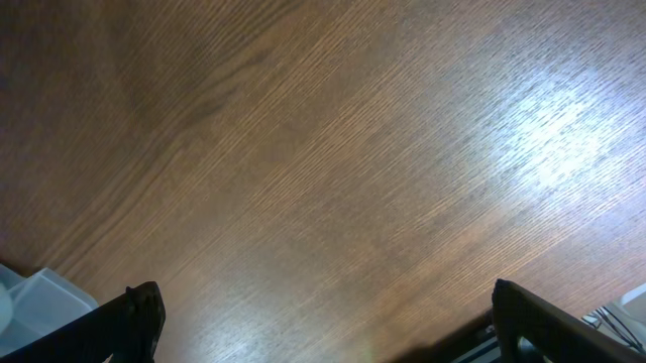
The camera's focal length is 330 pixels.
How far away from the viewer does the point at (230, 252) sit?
about 30.6 cm
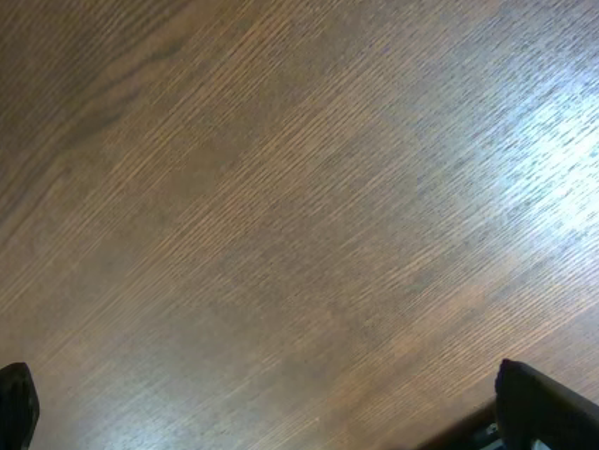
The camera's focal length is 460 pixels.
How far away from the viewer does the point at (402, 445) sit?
about 34.7 cm
